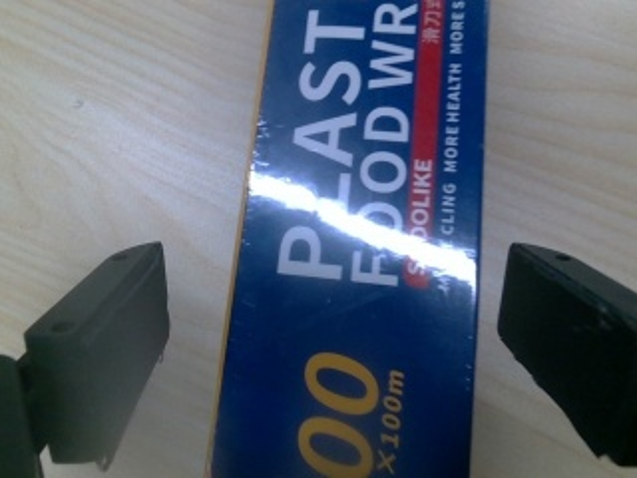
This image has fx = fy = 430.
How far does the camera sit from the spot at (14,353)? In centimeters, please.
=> About 14.2 centimeters.
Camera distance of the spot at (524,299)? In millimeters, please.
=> About 91 millimeters.
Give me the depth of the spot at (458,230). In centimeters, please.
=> About 9.2 centimeters.
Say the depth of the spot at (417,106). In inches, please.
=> About 3.8 inches.
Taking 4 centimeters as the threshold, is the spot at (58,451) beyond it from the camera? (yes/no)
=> Yes.
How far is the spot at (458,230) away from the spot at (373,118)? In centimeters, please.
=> About 3.1 centimeters.
